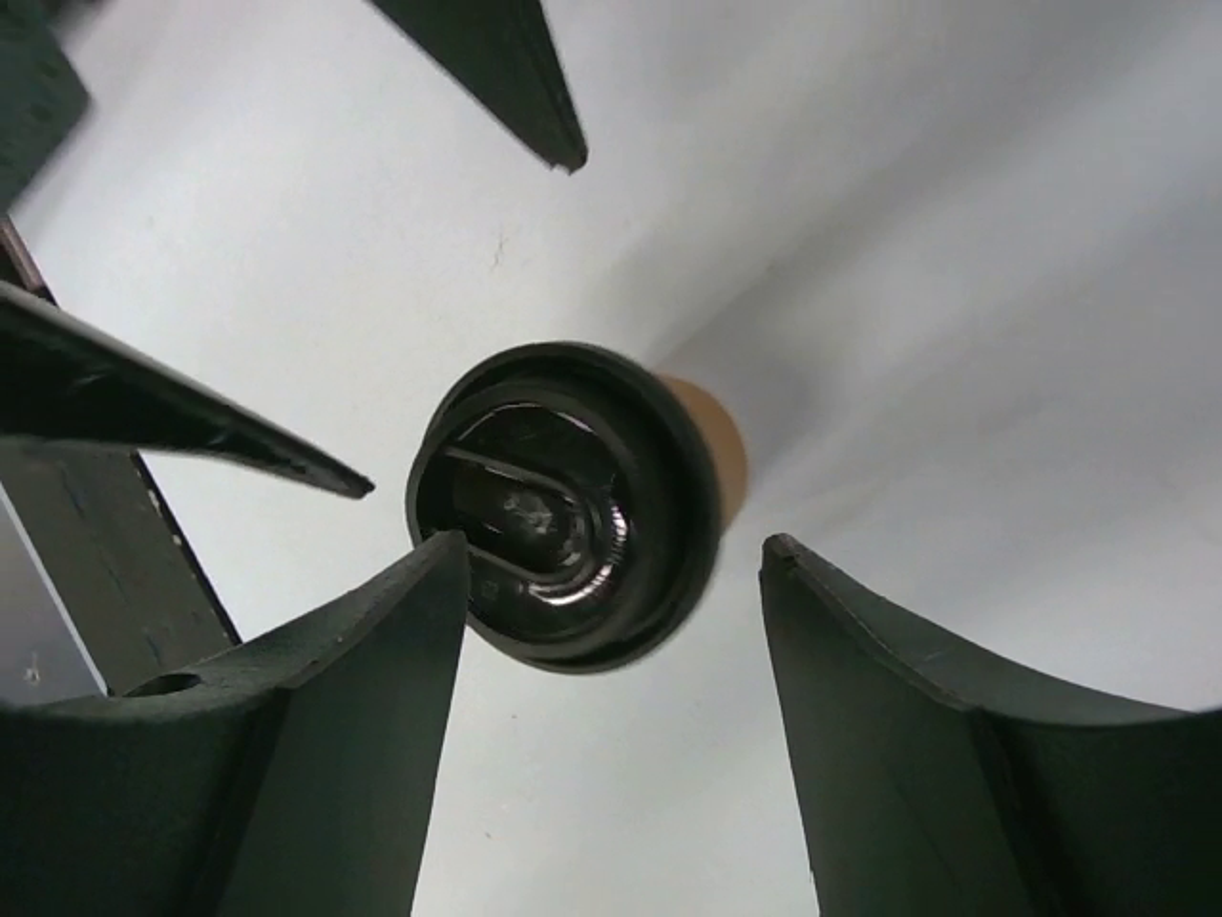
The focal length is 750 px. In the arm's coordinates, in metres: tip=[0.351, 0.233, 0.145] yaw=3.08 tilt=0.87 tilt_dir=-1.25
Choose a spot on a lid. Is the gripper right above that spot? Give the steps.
Lid: pixel (562, 457)
Where the gripper would land: (663, 525)
Offset right in the image ~ -0.025 m
Offset up in the image ~ 0.015 m
Image right, in the arm's axes = (cos(yaw), sin(yaw)) = (cos(3.08), sin(3.08)) = (-0.998, 0.062)
Image up, in the arm's axes = (-sin(yaw), cos(yaw)) = (-0.062, -0.998)
Move = offset right * image right + offset up * image up = -0.025 * (-0.998, 0.062) + 0.015 * (-0.062, -0.998) = (0.024, -0.017) m
New position = tip + move = (0.351, 0.233) + (0.024, -0.017) = (0.375, 0.216) m
Distance to move = sqrt(0.024**2 + (-0.017)**2) = 0.029 m
Lined up (within 0.02 m)? 0.029 >= 0.02, so no
